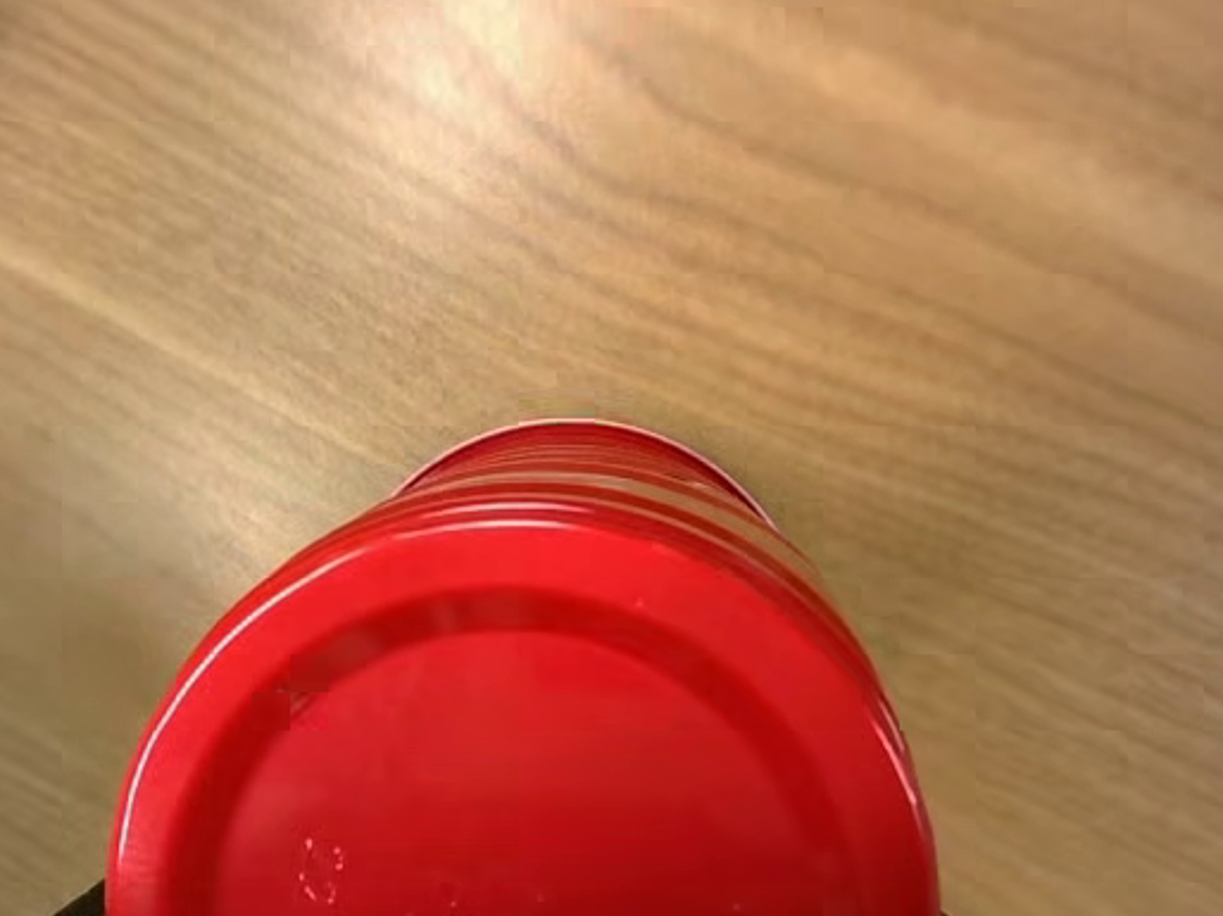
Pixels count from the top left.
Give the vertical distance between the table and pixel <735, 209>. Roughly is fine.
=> About 0 cm
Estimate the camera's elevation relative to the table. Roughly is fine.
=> About 19 cm
